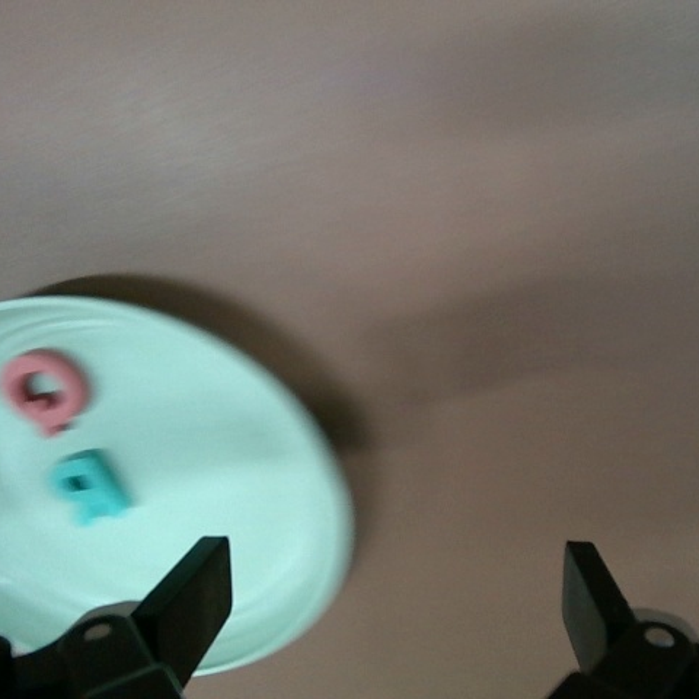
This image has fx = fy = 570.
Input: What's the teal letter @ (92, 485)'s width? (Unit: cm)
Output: 2.4 cm.
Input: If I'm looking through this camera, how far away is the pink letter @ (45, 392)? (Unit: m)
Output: 0.237 m.
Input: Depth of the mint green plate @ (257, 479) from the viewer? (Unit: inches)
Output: 10.1 in.
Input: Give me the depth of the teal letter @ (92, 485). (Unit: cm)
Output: 25.2 cm.
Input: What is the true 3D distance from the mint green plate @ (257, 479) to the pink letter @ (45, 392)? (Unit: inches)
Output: 3.8 in.
